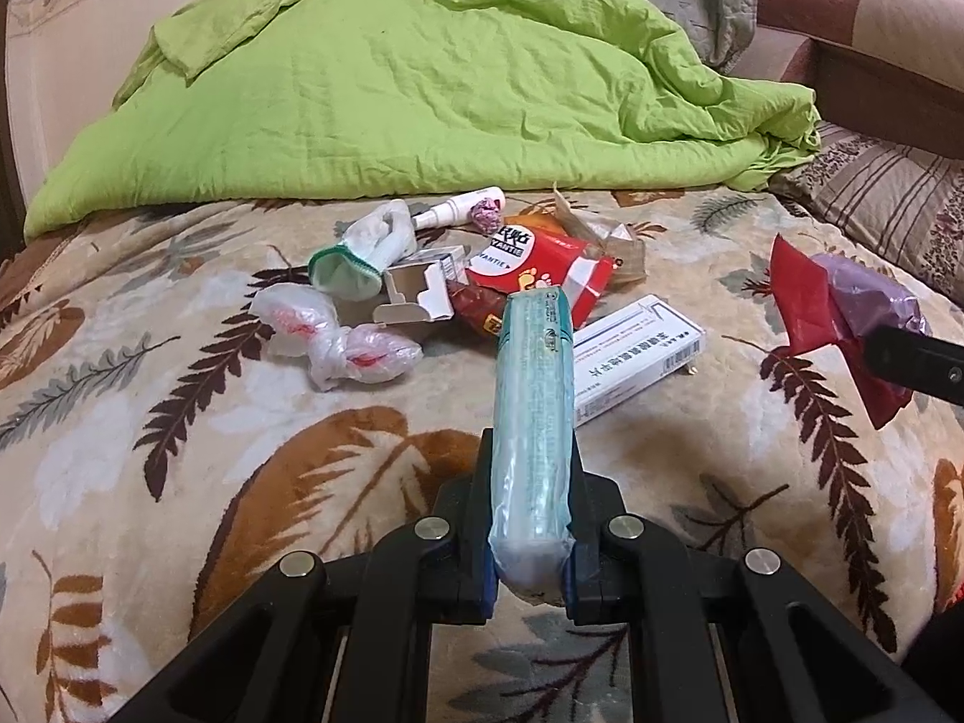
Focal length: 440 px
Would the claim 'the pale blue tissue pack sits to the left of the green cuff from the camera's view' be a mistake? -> yes
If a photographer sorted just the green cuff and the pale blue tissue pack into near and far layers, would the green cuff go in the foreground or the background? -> the background
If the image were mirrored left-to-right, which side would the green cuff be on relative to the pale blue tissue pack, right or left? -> right
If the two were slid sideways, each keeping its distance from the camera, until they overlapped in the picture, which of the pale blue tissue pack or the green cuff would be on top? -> the pale blue tissue pack
